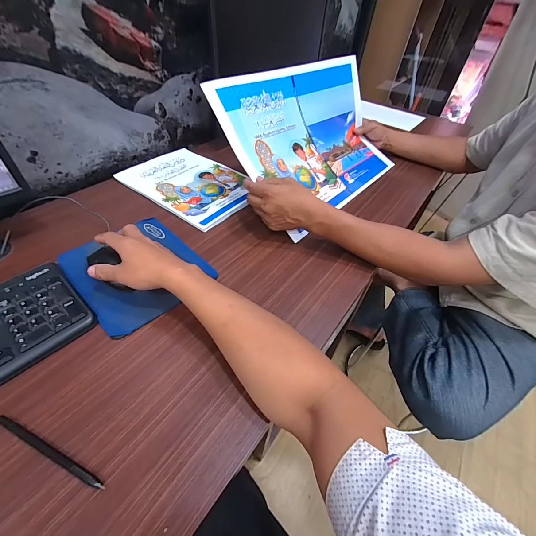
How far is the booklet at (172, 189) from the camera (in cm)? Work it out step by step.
Endpoints: (113, 176), (247, 204)
Actual size ≈ 31.5 cm
Size in the image = √((247 − 113)² + (204 − 176)²) = 137 px
Focal length ≈ 270 px
Depth = focal length × actual size ÷ size in the image = 270 × 31.5 ÷ 137 = 62.1 cm
